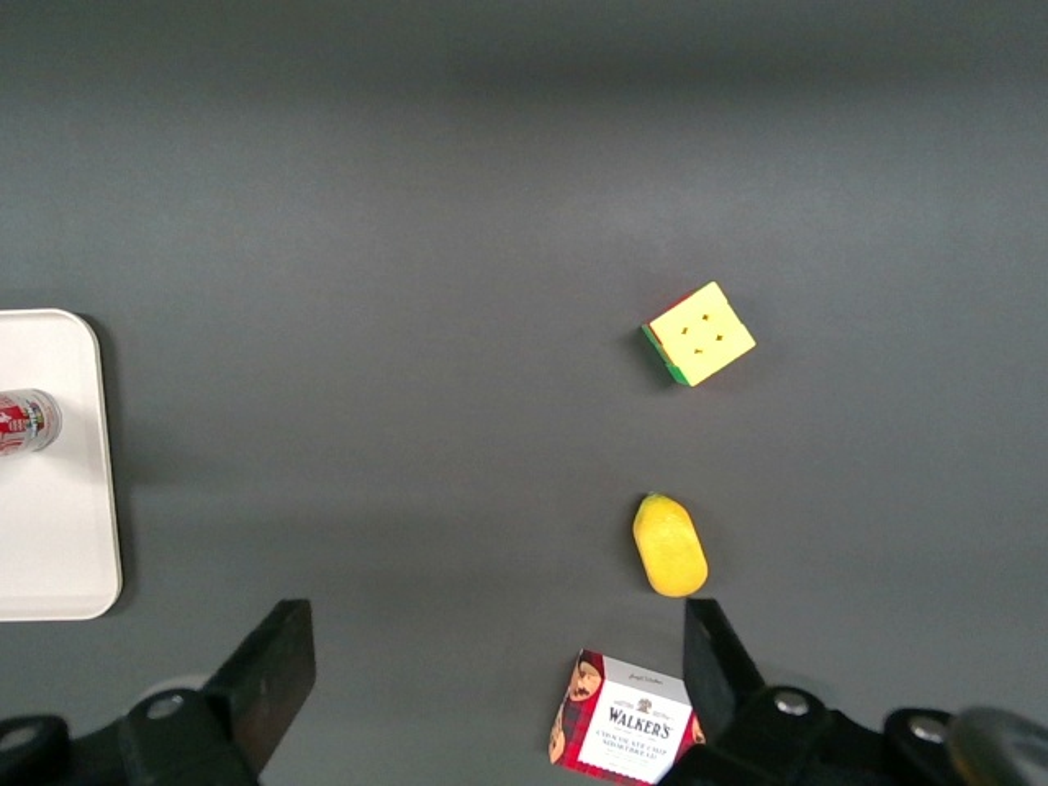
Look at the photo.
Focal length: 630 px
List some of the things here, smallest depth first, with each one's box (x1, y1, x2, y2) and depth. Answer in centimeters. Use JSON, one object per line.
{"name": "yellow sponge block", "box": [642, 282, 757, 386], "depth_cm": 46.0}
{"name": "yellow sponge block", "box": [632, 495, 709, 598], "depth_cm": 48.2}
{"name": "red and white can", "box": [0, 390, 62, 457], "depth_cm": 49.8}
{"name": "red Walkers cookie box", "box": [549, 650, 704, 786], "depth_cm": 50.5}
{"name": "white tray", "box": [0, 309, 121, 621], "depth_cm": 54.0}

